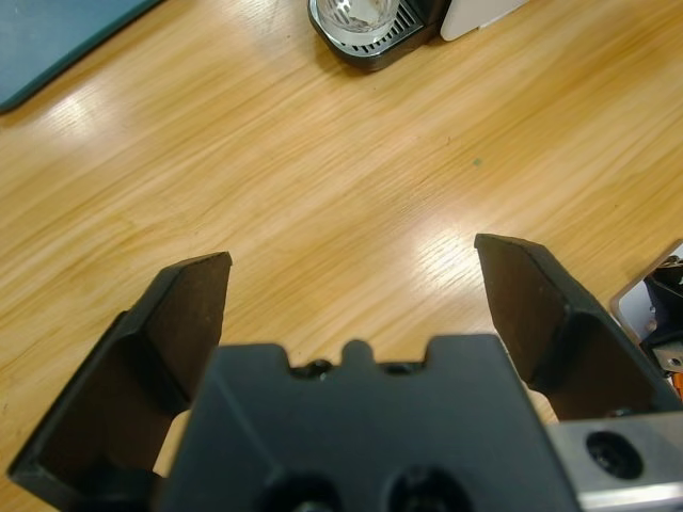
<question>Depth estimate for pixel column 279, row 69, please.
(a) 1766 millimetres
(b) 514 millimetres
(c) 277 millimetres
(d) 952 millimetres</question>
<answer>(c) 277 millimetres</answer>
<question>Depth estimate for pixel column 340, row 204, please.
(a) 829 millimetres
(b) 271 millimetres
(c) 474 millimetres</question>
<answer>(b) 271 millimetres</answer>
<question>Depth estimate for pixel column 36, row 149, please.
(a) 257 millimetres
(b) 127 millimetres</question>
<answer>(a) 257 millimetres</answer>
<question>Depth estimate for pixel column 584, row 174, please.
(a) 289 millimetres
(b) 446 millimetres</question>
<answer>(a) 289 millimetres</answer>
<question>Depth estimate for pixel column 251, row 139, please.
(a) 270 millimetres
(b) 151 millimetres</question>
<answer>(a) 270 millimetres</answer>
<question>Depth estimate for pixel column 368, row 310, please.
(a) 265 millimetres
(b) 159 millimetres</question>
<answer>(a) 265 millimetres</answer>
